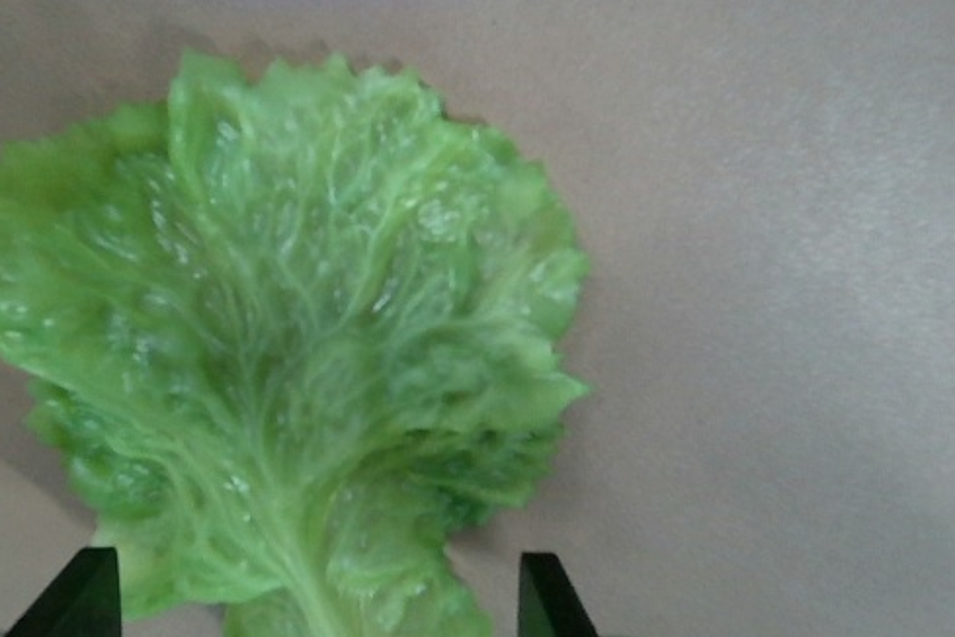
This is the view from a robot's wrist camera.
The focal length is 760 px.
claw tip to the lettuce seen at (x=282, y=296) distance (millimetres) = 68
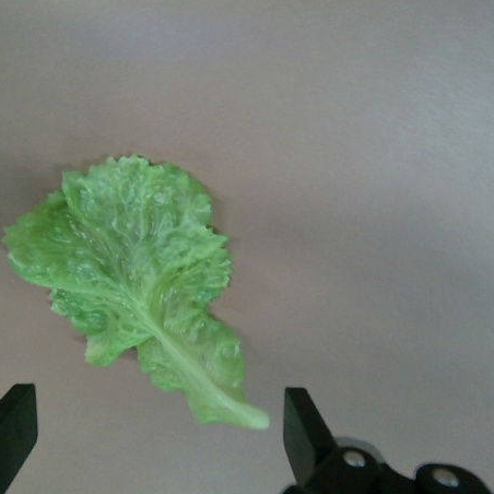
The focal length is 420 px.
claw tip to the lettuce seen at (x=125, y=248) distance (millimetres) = 85
